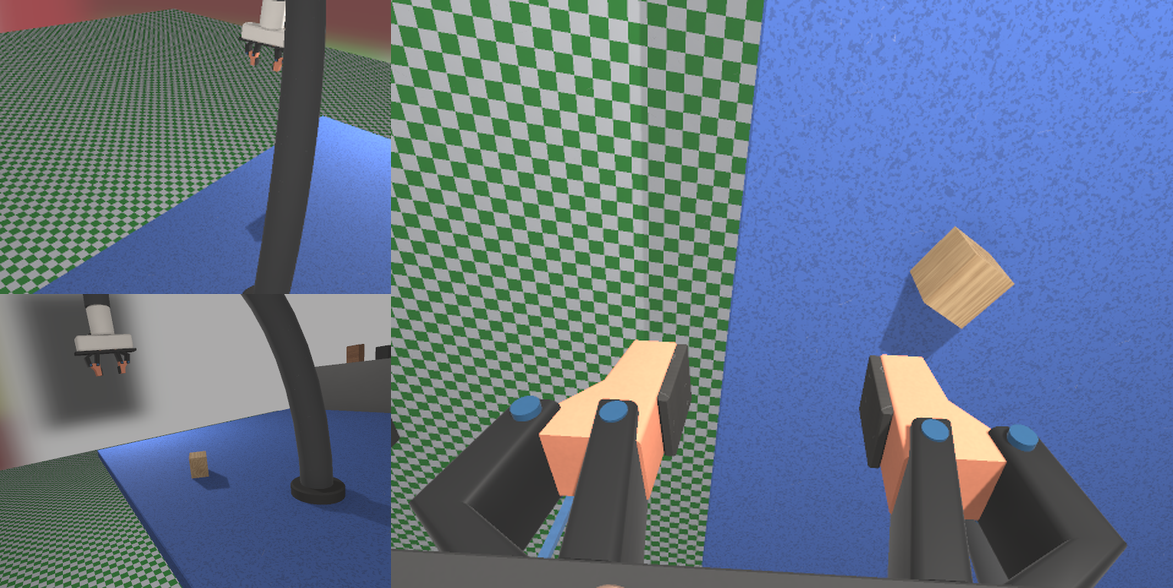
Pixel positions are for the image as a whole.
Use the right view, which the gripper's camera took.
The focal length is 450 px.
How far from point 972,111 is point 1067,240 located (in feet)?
0.46

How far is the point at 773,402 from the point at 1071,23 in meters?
0.39

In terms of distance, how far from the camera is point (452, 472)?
6.6cm

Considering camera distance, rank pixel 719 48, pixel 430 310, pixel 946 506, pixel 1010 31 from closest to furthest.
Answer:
pixel 946 506 < pixel 1010 31 < pixel 719 48 < pixel 430 310

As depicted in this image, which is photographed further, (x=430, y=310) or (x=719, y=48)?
(x=430, y=310)

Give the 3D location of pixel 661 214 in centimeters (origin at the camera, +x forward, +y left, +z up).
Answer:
(121.3, 33.1, 21.8)

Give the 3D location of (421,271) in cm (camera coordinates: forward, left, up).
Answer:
(132.7, 107.2, 6.7)

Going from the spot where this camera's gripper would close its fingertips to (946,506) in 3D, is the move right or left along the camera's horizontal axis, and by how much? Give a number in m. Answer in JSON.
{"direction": "right", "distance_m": 0.025}

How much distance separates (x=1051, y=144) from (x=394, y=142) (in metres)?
1.45

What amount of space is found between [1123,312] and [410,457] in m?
2.37

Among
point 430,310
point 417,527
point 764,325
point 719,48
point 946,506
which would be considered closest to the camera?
point 946,506

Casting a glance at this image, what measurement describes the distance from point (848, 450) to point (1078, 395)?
245 mm

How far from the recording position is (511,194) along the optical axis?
1193mm

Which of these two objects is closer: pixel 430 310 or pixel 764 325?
pixel 764 325

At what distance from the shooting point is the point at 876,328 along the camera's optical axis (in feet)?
1.37

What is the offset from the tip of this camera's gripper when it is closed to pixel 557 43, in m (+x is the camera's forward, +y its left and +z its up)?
(0.900, 0.503, 0.581)

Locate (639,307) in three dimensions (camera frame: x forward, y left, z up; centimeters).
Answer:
(137.9, 44.1, -4.4)

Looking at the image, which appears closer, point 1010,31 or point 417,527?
point 1010,31

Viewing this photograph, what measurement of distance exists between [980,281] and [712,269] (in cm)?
103.3

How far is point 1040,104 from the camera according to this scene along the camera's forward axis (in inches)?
12.27

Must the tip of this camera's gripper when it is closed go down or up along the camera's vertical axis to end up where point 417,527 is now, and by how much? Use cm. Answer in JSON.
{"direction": "down", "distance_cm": 105.7}

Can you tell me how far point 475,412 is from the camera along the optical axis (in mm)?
1643

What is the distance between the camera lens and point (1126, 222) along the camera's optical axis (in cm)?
35.6

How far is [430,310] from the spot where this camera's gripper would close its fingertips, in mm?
1707

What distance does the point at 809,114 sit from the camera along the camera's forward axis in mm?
319

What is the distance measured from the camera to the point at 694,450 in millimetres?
1727

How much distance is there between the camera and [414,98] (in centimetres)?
107.1
